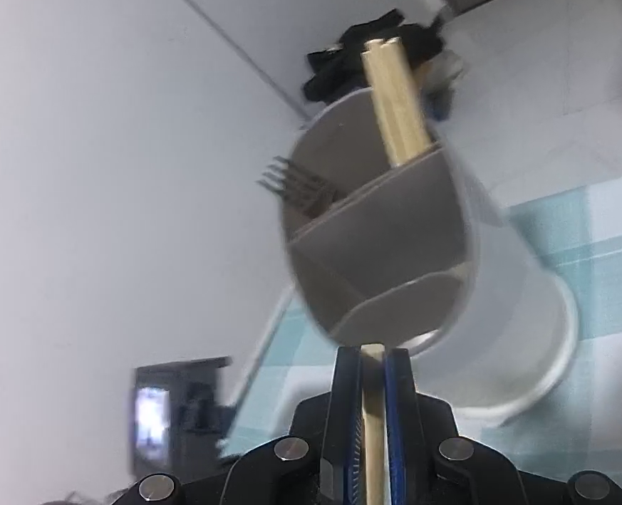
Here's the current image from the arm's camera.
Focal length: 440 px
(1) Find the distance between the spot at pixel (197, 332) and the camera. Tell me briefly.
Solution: Maybe 44.0 inches.
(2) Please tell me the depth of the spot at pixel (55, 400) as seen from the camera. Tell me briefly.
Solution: That's 34.1 inches.
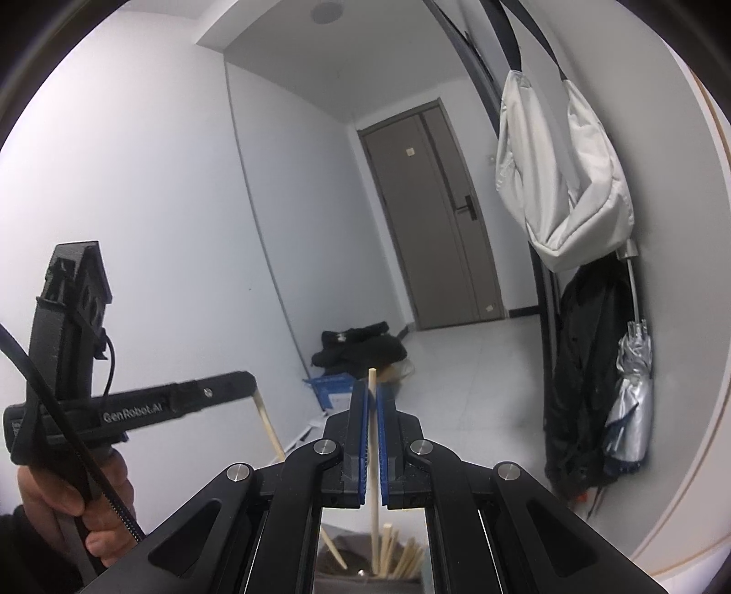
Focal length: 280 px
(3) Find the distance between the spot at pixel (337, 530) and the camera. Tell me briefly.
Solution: Maybe 14.9 inches.
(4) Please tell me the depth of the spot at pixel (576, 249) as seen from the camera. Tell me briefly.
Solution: That's 10.7 inches.
